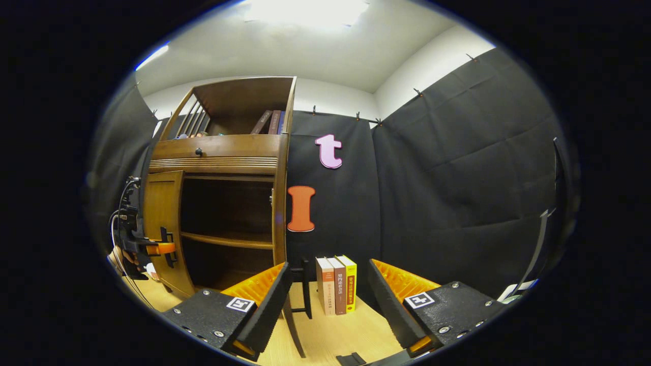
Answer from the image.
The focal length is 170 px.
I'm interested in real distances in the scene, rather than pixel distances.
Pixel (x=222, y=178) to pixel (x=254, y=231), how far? roughly 42.9 centimetres
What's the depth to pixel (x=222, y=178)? roughly 41.4 centimetres
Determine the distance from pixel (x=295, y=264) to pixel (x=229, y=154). roughly 83.7 centimetres
